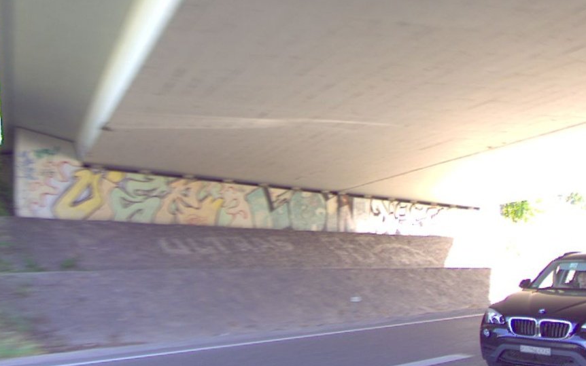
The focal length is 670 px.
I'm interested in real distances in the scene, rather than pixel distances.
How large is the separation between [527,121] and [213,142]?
922cm

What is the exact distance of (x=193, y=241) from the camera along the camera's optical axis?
23833 mm

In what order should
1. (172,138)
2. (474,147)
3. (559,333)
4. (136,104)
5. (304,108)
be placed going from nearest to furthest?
(559,333) → (136,104) → (304,108) → (172,138) → (474,147)

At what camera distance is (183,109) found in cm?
1723

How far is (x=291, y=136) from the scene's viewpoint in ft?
70.2

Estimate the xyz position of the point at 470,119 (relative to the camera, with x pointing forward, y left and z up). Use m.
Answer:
(20.17, -4.90, 1.68)

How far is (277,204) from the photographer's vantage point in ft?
100

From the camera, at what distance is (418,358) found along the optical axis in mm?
9610

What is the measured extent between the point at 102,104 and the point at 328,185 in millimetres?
17774

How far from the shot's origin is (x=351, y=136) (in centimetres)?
2178

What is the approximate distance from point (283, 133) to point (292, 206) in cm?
1084

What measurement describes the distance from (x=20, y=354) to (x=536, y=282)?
7.79m

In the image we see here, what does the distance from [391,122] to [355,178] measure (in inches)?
454

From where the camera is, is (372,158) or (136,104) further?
(372,158)

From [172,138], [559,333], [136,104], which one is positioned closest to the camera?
[559,333]

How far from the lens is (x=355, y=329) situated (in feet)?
42.4

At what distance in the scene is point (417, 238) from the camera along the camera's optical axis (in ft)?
117

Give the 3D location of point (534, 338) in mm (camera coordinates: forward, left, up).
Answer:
(8276, -2794, -1765)

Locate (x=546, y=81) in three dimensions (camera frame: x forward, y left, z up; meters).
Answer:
(16.54, -5.61, 2.17)

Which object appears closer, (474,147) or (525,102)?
(525,102)

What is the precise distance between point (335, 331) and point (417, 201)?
27238 millimetres

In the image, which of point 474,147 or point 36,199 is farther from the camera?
point 474,147

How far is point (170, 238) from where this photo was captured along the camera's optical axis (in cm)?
2332
